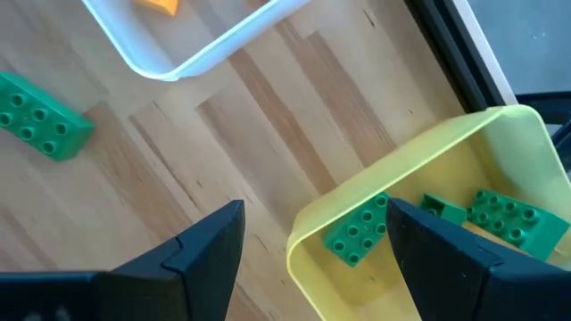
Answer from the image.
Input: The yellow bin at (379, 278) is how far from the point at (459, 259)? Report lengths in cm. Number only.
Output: 21.8
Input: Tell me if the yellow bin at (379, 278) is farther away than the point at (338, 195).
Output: Yes.
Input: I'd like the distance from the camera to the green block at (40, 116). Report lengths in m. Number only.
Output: 0.199
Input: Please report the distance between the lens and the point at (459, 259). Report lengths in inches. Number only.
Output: 2.6
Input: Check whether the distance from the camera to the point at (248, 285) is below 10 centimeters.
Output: No.
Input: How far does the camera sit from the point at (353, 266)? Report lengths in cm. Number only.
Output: 23.4
